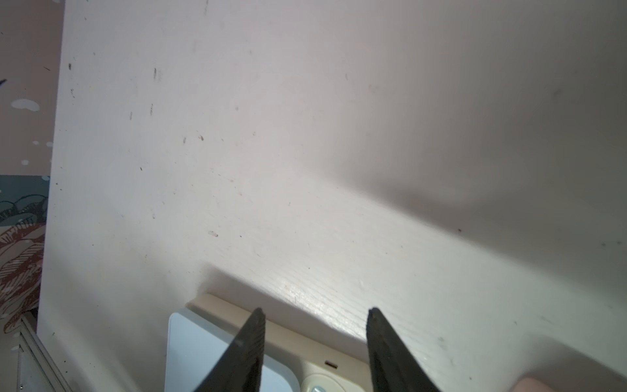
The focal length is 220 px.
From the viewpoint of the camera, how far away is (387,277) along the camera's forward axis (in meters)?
0.146

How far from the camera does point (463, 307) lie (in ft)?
0.421

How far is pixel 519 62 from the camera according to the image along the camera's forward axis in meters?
0.114

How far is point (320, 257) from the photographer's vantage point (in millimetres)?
164

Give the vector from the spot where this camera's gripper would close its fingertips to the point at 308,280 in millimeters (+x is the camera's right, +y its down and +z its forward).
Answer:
(-6, 12, 75)

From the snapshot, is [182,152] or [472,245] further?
[182,152]

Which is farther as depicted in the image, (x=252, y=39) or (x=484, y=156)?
(x=252, y=39)

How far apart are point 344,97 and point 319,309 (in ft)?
0.478

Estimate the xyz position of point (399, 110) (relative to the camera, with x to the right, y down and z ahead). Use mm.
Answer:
(53, -48, 138)

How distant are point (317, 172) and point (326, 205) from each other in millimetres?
23

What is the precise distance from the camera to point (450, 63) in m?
0.126

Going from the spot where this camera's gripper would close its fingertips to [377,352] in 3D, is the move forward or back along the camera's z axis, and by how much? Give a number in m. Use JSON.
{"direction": "back", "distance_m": 0.020}

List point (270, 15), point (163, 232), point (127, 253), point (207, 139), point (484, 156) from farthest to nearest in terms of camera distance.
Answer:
1. point (127, 253)
2. point (163, 232)
3. point (207, 139)
4. point (270, 15)
5. point (484, 156)

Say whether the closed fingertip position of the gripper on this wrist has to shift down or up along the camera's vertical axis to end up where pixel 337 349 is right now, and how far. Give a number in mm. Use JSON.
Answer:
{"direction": "down", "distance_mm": 57}

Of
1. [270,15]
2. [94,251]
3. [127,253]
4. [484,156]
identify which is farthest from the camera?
[94,251]

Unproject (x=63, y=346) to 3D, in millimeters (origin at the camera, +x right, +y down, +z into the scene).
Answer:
(-416, 235, 364)

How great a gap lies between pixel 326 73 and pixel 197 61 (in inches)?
5.31

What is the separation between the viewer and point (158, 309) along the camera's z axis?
250mm

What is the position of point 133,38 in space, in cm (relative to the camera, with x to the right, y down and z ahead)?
(-20.6, -16.3, 24.8)

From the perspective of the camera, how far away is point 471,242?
126mm

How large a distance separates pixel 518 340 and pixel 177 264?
0.917 ft

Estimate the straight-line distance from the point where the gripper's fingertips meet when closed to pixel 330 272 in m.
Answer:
0.068

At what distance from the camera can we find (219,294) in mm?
208

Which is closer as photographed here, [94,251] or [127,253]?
[127,253]

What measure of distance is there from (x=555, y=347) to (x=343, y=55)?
0.196m

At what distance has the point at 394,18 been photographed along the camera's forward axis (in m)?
0.137

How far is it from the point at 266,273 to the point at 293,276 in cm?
2.6
